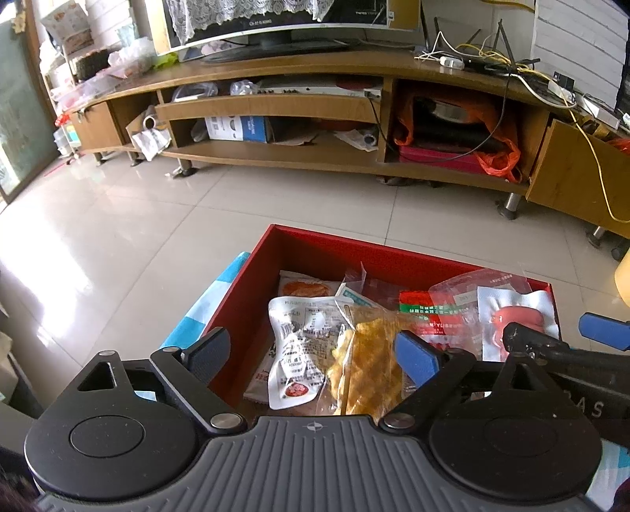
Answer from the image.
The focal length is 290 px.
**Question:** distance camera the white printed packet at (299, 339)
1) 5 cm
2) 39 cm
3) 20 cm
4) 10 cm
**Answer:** 3

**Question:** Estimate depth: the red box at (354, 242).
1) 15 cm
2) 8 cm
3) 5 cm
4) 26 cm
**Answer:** 4

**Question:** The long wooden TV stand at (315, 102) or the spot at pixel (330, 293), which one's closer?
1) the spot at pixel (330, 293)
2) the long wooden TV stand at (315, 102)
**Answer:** 1

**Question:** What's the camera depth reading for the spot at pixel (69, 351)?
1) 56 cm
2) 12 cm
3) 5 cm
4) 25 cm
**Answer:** 1

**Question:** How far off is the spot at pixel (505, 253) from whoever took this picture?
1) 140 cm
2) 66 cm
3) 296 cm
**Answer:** 2

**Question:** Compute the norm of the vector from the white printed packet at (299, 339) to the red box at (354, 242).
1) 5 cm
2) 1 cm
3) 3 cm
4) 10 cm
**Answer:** 4

